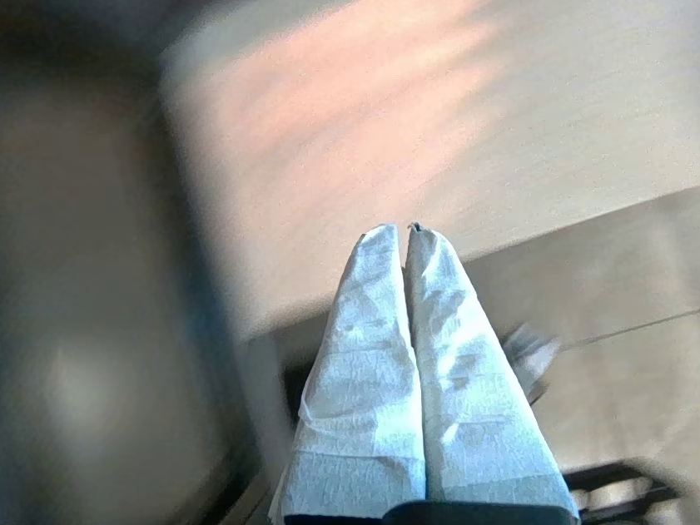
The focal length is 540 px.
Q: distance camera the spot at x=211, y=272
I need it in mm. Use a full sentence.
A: The camera is separated from the spot at x=211, y=272 by 440 millimeters.
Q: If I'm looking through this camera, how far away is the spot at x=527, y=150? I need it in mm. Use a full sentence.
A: The range from the camera to the spot at x=527, y=150 is 383 millimeters.
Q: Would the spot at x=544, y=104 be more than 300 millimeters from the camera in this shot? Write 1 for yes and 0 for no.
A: 1
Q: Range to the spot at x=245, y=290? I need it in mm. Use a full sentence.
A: The distance between the lens and the spot at x=245, y=290 is 437 millimeters.
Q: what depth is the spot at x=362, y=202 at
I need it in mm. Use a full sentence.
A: The distance between the camera and the spot at x=362, y=202 comes out to 403 millimeters.
